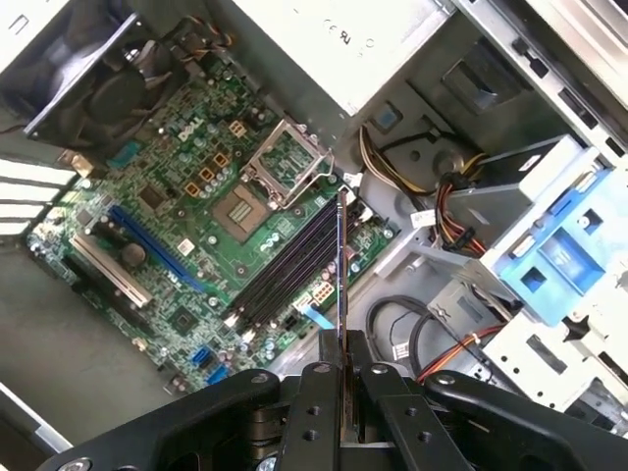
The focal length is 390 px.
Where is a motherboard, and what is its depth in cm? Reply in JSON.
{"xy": [199, 244], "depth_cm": 35.4}
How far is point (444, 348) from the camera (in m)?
0.38
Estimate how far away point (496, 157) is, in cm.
29.6
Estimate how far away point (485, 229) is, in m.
0.31
